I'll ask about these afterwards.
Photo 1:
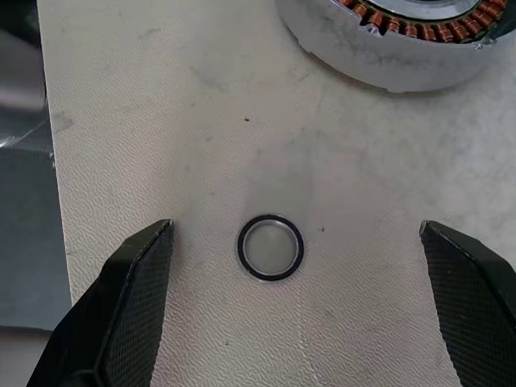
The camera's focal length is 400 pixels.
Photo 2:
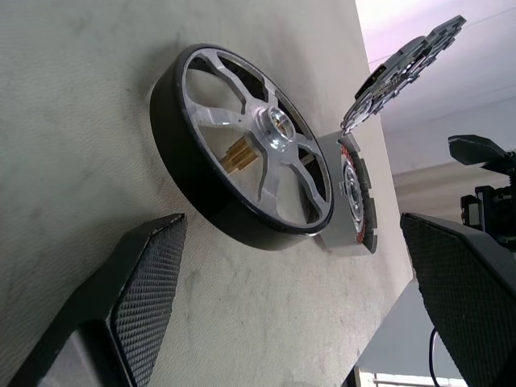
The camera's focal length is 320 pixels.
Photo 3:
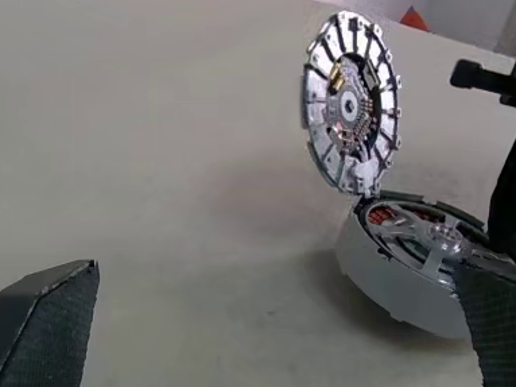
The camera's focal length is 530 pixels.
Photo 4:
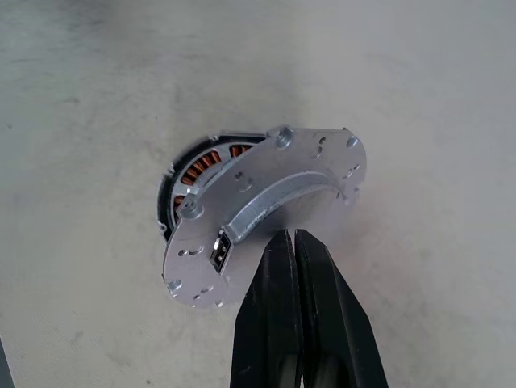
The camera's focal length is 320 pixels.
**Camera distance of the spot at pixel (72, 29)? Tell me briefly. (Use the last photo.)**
I'd say 26.9 cm.

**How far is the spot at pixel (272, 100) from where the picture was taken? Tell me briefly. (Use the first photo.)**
The spot at pixel (272, 100) sits about 13.3 cm away.

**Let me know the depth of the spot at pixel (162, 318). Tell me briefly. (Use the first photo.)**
Estimated at 9.0 cm.

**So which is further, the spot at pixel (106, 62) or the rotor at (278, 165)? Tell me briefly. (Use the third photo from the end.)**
The rotor at (278, 165) is more distant.

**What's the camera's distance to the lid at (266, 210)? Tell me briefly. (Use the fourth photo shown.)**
Somewhere near 9.5 cm.

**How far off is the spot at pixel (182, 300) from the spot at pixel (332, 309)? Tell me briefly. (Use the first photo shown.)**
roughly 4.2 cm

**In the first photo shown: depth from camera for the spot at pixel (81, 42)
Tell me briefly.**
The camera is 13.4 cm from the spot at pixel (81, 42).

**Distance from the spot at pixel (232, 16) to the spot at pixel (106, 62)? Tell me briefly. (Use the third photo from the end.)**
Estimated: 10.8 cm.

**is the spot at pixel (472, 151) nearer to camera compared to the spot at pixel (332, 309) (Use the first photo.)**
No.

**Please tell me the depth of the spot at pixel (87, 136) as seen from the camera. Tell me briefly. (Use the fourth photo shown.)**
Depth: 22.8 cm.

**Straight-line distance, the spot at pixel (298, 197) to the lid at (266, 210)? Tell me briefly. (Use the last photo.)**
Best guess: 1.1 cm.

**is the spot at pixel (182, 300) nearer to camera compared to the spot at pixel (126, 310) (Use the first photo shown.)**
No.

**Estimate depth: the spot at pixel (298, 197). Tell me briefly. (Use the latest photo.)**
It's roughly 9.9 cm from the lens.

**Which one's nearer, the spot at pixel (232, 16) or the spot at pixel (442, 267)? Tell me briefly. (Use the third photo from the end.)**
Closer: the spot at pixel (442, 267)

